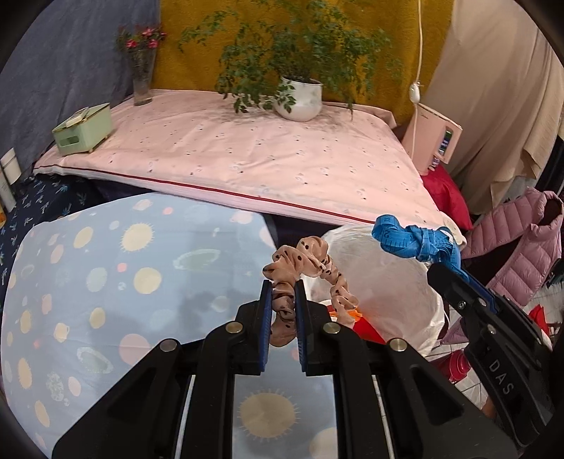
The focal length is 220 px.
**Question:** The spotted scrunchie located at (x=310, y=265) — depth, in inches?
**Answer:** 4.9 inches

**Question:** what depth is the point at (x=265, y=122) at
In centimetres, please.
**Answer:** 60.5 centimetres

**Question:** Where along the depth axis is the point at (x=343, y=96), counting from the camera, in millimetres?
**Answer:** 770 millimetres

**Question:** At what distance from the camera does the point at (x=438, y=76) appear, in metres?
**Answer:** 0.505 metres

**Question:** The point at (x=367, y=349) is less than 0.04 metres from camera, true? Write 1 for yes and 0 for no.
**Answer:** 0

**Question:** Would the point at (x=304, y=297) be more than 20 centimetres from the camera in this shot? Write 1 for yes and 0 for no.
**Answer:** 0

